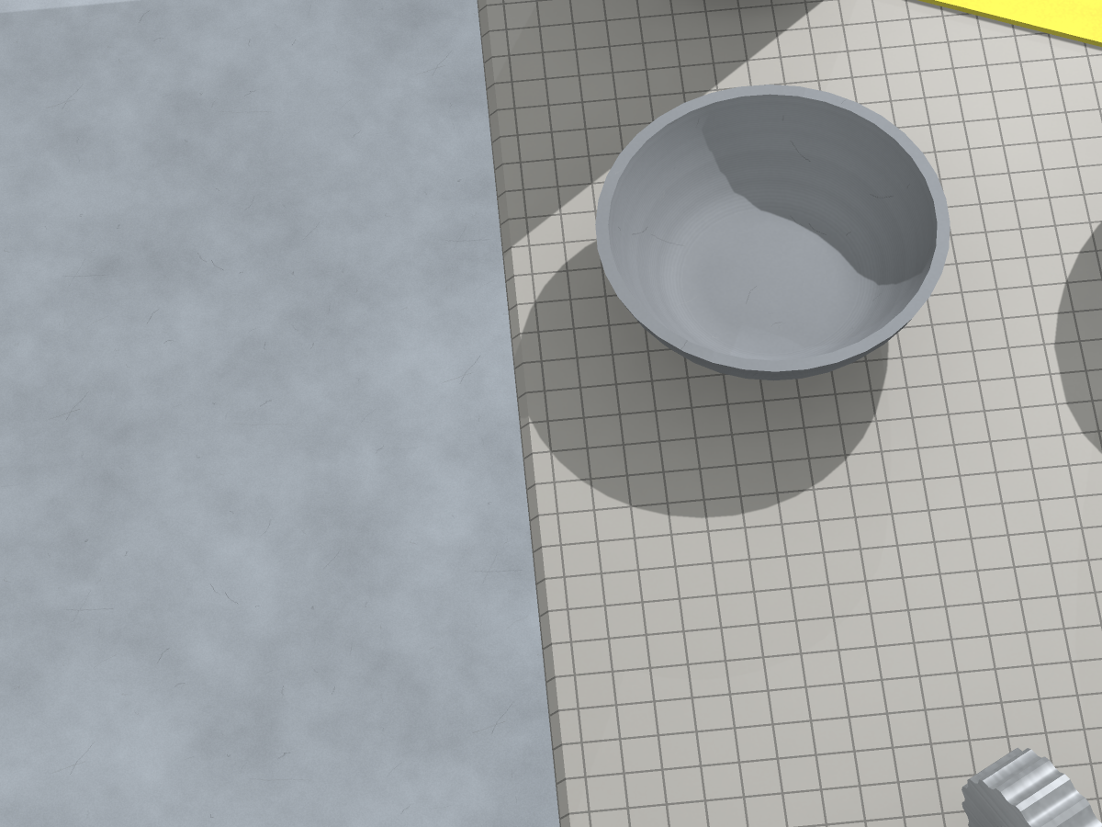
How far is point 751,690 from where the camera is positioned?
74.4 cm

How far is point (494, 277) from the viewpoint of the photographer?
1.81m

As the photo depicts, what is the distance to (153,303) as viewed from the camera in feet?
5.92

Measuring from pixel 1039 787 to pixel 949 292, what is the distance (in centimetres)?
15.4

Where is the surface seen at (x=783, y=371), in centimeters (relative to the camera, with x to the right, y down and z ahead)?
(5.3, -0.9, 75.8)

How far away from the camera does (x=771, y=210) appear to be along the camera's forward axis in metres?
0.81

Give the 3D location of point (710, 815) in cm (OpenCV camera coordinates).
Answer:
(3.5, 8.7, 72.7)

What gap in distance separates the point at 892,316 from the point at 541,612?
0.11m

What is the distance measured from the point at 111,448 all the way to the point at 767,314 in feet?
3.29

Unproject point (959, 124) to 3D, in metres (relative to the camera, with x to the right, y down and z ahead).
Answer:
(0.101, -0.072, 0.828)

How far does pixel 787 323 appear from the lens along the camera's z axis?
31.18 inches

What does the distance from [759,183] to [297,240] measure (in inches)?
40.65

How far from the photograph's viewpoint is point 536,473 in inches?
30.57

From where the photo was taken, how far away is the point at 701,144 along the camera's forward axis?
804 millimetres

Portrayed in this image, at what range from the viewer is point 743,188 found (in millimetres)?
810

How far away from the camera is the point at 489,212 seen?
6.005 feet

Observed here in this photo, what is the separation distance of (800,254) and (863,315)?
0.079 feet

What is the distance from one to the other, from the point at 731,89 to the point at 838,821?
0.603ft
